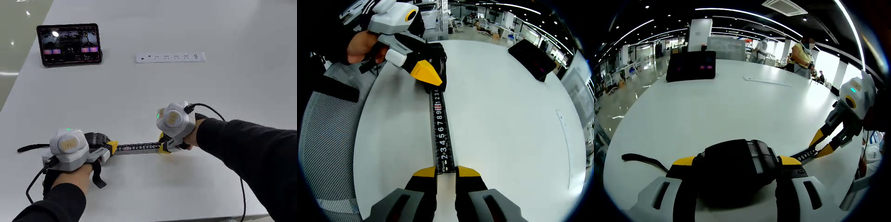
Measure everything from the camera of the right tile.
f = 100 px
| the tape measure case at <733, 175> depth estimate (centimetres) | 6.4 |
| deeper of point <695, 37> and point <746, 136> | point <695, 37> |
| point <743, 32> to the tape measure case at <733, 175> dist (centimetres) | 722.9 |
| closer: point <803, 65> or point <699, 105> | point <699, 105> |
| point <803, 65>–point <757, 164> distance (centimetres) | 164.2 |
